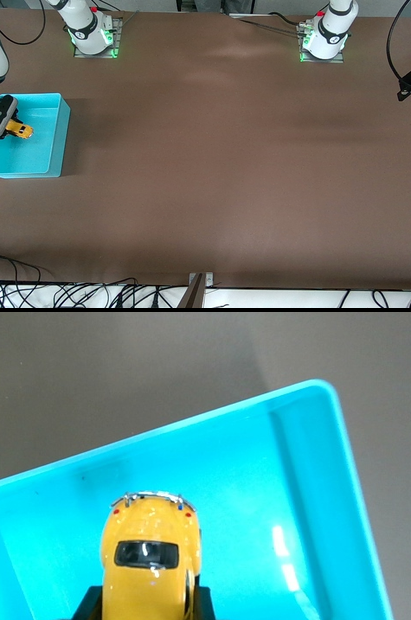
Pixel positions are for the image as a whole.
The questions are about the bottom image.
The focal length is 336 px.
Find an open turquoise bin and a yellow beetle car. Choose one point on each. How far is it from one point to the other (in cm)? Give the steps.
Open turquoise bin: pixel (331, 527), depth ≈ 27.7 cm
Yellow beetle car: pixel (150, 600), depth ≈ 13.8 cm
Offset in the image plane ≈ 14.2 cm
Depth offset = 27.7 - 13.8 = 13.9 cm
Total distance = sqrt(offset in the image plane^2 + depth offset^2) = sqrt(14.2^2 + 13.9^2) = 19.9 cm
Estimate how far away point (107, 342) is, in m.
0.31
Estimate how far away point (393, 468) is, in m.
0.31
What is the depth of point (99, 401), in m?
0.32
